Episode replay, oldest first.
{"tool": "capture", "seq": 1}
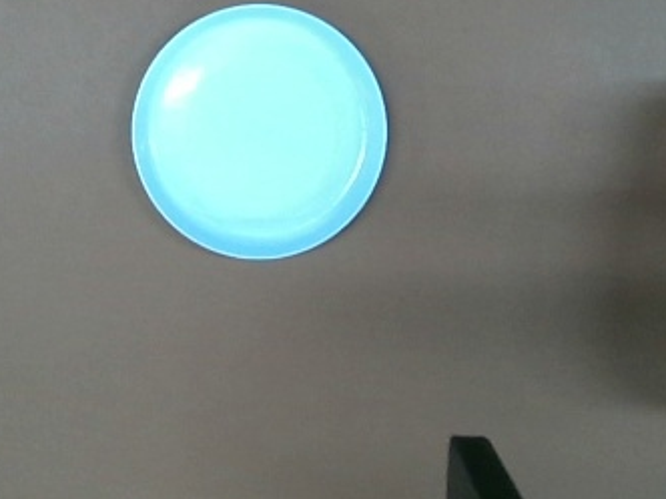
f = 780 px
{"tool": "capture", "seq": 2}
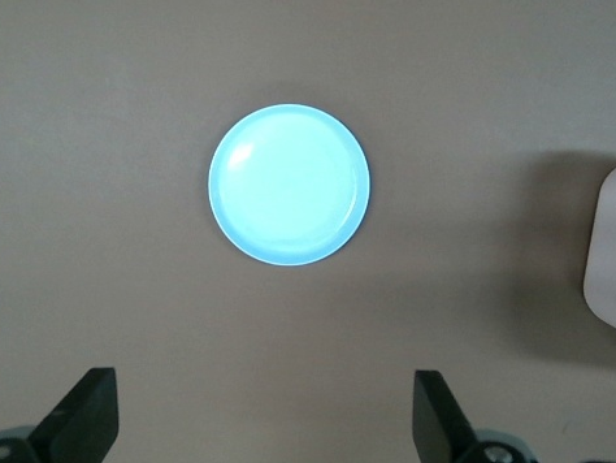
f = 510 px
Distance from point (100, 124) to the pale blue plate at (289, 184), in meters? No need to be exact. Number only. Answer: 0.23
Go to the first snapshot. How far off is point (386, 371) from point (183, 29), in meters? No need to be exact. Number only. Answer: 0.30
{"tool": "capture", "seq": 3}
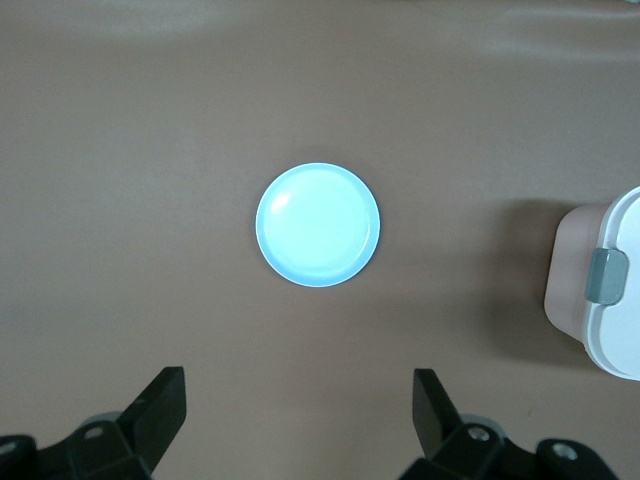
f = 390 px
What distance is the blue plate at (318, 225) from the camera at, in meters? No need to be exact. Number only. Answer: 0.59
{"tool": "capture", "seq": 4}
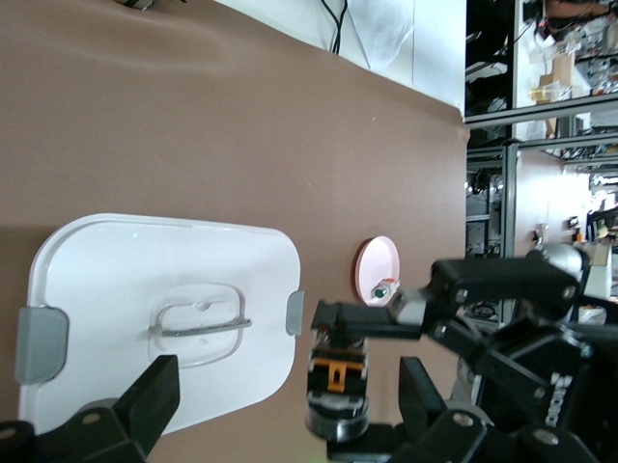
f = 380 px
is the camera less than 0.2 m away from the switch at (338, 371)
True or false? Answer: False
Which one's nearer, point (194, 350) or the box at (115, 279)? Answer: box at (115, 279)
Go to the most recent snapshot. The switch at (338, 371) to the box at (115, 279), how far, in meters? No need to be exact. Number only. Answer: 0.24
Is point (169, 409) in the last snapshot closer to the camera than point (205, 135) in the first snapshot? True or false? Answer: True
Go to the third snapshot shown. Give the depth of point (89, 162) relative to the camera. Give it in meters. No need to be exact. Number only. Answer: 0.59
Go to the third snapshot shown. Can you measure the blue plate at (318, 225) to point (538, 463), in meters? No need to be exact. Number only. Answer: 0.51
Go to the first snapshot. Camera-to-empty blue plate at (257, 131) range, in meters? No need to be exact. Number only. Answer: 0.57
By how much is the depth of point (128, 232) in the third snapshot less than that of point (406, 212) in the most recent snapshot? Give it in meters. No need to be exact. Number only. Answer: 0.46
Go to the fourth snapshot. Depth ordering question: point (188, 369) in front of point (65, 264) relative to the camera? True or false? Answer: False
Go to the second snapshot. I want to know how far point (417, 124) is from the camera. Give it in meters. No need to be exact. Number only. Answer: 0.59
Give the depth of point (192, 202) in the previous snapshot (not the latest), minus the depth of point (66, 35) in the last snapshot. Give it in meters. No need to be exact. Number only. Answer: 0.14
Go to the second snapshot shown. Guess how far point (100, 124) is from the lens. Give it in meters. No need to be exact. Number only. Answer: 0.58
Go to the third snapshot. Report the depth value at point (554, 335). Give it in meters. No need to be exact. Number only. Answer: 0.61
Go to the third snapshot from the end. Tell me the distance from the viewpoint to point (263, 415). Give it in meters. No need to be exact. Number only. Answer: 0.63
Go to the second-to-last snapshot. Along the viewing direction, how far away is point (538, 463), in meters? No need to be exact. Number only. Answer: 0.10
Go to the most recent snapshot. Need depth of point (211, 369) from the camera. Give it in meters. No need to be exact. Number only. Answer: 0.45
